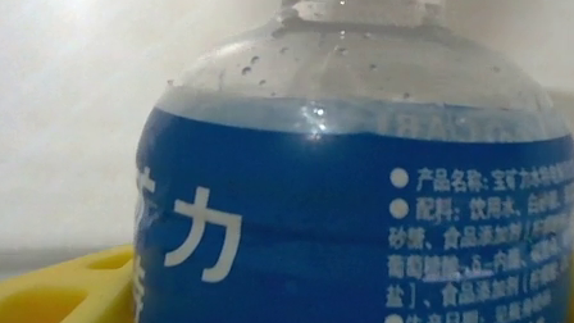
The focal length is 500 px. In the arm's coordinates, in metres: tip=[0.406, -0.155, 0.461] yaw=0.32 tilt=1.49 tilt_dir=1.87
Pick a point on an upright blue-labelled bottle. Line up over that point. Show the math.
Upright blue-labelled bottle: at (355, 227)
Where the gripper would land: (351, 265)
Gap right in the image ~ -0.008 m
Gap up in the image ~ -0.023 m, after correcting for the viewing angle (in raw pixels, the point is above the landing spot)
Image right, in the arm's axes = (cos(yaw), sin(yaw)) = (cos(0.32), sin(0.32)) = (0.949, 0.315)
Image up, in the arm's axes = (-sin(yaw), cos(yaw)) = (-0.315, 0.949)
Move = gap right * image right + gap up * image up = -0.008 * (0.949, 0.315) + (-0.023) * (-0.315, 0.949) = (0.000, -0.024) m
Goal = tip + move = (0.406, -0.155) + (0.000, -0.024) = (0.406, -0.179) m
Distance to move = sqrt(0.000**2 + (-0.024)**2) = 0.024 m
Lined up before the move (within 0.02 m)? 0.024 >= 0.02, so no
